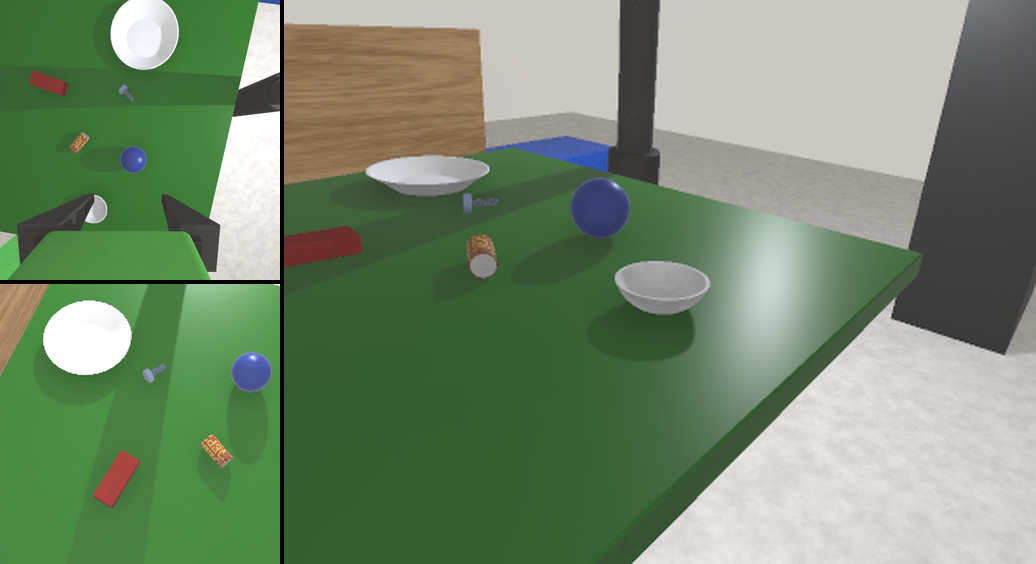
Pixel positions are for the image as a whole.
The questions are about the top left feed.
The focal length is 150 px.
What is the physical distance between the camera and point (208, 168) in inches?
15.64

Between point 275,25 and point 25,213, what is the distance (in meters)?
1.81

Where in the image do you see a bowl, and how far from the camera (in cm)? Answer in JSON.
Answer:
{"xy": [97, 210], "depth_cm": 42.5}

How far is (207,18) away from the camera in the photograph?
0.37 m

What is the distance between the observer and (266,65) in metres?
1.13

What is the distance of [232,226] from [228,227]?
0.108ft

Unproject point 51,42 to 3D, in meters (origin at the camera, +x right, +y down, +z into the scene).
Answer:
(-0.224, -0.248, 0.397)

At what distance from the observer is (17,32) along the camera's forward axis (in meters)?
0.40

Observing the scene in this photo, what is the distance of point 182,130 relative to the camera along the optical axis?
39.3cm

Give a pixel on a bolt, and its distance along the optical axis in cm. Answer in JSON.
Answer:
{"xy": [125, 92], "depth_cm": 38.0}

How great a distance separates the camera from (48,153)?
424mm

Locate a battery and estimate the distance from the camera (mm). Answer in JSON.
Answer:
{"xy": [79, 142], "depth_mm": 389}

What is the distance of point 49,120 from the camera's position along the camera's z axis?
1.363ft

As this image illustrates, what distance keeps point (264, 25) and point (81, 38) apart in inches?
55.09

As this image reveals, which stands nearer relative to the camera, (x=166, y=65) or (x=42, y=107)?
(x=166, y=65)

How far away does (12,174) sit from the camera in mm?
437

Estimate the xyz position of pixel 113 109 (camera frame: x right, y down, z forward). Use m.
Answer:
(-0.068, -0.080, 0.401)

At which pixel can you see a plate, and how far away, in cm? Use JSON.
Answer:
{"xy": [144, 32], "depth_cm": 37.6}

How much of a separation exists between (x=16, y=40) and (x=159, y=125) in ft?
1.40

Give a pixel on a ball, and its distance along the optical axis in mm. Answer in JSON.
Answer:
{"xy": [132, 159], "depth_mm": 342}

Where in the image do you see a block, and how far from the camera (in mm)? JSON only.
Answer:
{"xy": [48, 83], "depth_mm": 388}
